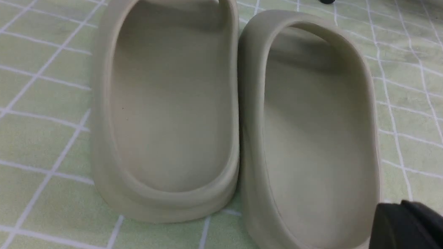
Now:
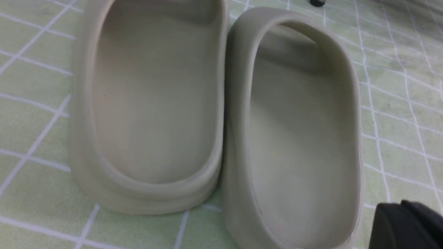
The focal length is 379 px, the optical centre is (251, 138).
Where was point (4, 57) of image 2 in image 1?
[25, 77]
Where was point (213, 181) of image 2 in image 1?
[232, 186]
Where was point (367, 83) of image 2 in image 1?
[382, 77]
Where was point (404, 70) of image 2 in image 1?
[420, 62]
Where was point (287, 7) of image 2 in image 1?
[297, 7]
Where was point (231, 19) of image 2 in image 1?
[241, 24]
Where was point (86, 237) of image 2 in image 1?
[112, 247]
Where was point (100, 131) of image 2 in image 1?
[120, 144]
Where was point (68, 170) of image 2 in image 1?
[92, 183]
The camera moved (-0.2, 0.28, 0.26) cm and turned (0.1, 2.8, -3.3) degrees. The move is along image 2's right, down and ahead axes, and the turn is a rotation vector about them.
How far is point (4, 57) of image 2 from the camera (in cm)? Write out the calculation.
Match in image 1: (25, 77)
Lens distortion: small
With the camera's turn undone = (25, 77) rotated by (-0.1, -2.8, 3.3) degrees = (3, 62)
Shift in y = 62 - 57 = 5 px, too small to triangulate
Estimated depth: about 25.9 cm
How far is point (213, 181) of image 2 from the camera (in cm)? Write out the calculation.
Match in image 1: (232, 186)
Lens distortion: small
With the camera's turn undone = (232, 186) rotated by (-0.1, -2.8, 3.3) degrees = (211, 185)
Shift in y = 185 - 181 = 4 px, too small to triangulate
Estimated depth: about 22.0 cm
